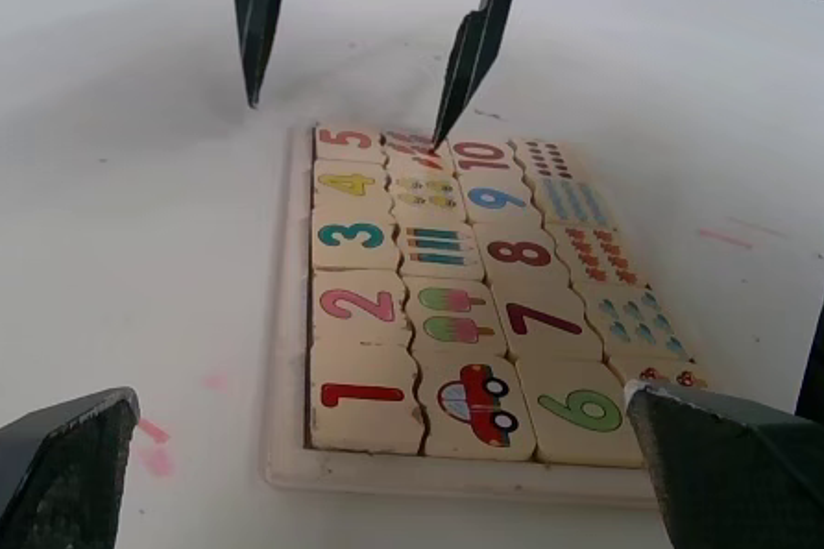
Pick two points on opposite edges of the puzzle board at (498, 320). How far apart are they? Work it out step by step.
True size ≈ 12.4 cm
Endpoints: (278, 302), (687, 336)
Size in the image = √((687 - 278)² + (336 - 302)²) = 410 px
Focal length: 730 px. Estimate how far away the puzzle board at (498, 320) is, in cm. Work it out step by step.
Distance = focal length · true size / size in the image = 730 · 12.4 / 410 = 22.1 cm
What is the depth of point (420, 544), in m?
0.158
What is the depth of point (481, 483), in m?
0.169
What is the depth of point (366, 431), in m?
0.174
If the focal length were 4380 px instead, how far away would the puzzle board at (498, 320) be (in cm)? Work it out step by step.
Distance = focal length · true size / size in the image = 4380 · 12.4 / 410 = 132.5 cm
